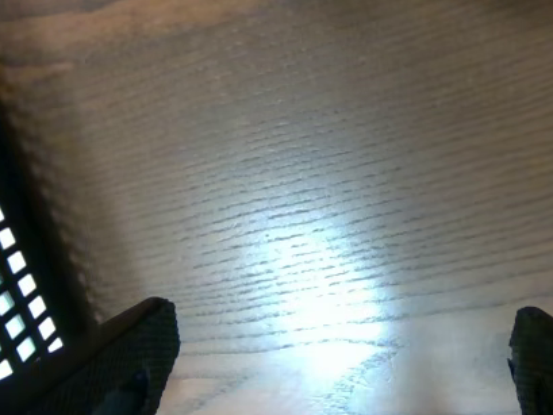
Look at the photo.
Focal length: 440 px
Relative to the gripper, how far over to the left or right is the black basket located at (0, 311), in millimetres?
147 mm to the left, approximately.
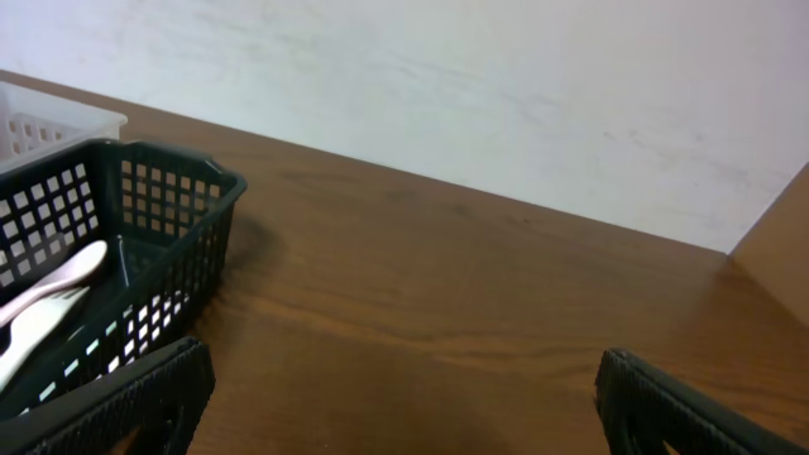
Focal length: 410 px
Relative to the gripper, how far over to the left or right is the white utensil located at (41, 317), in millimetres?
231 mm to the left, approximately.
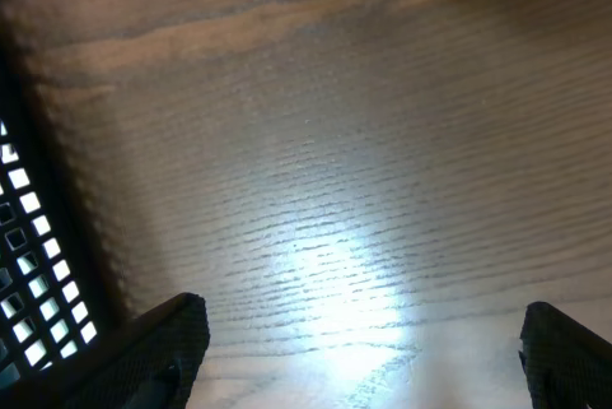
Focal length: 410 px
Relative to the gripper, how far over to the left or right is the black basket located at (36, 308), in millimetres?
147 mm to the left, approximately.
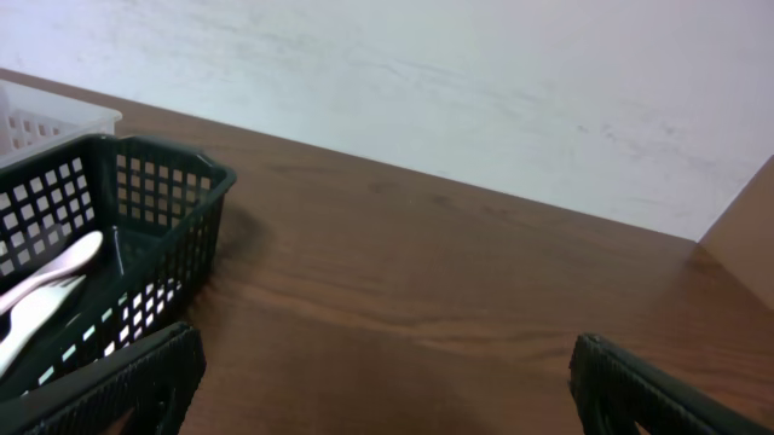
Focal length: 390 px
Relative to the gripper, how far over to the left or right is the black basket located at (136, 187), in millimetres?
211 mm to the left, approximately.
